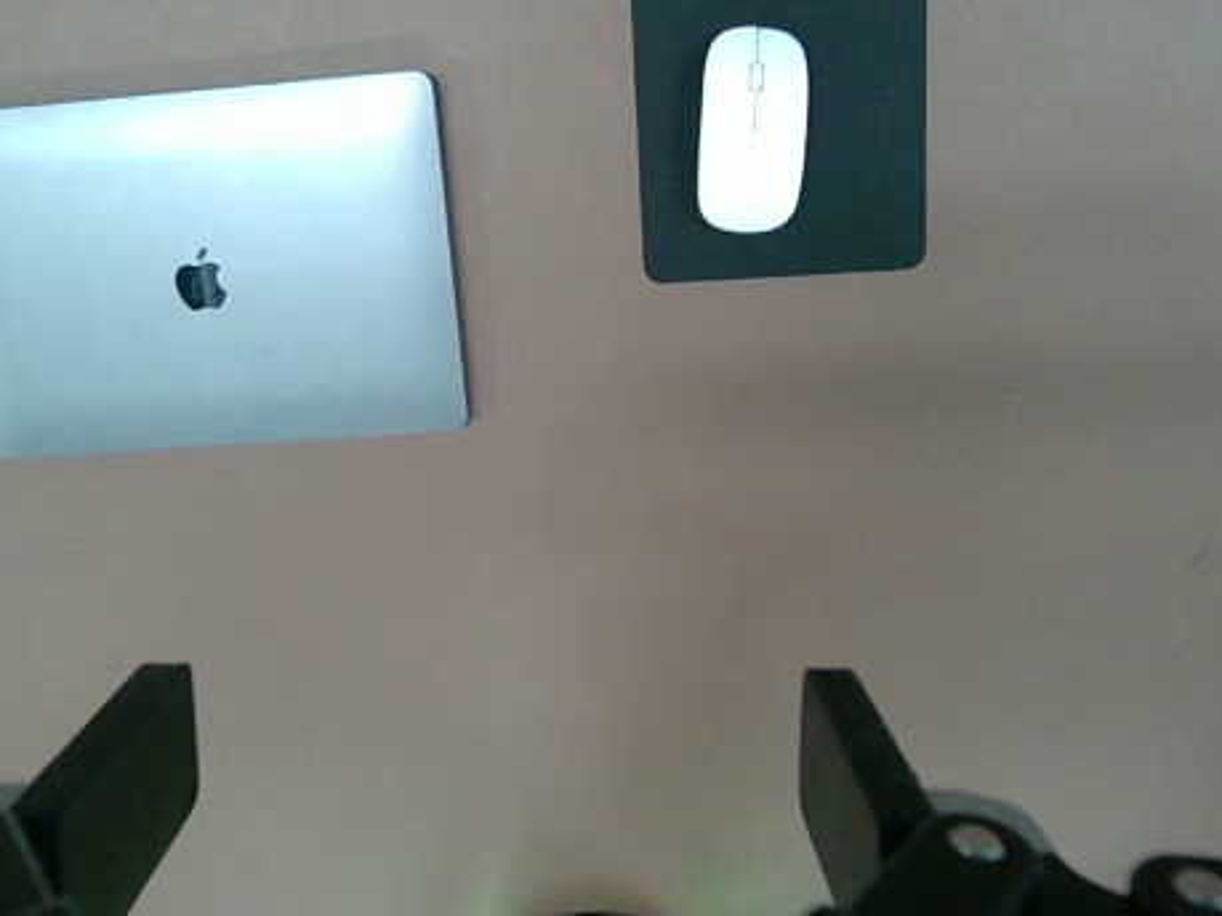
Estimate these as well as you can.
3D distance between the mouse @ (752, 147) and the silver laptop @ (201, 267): 330 mm
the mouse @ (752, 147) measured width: 58 mm
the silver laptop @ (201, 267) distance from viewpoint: 615 mm
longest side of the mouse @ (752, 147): 112 mm
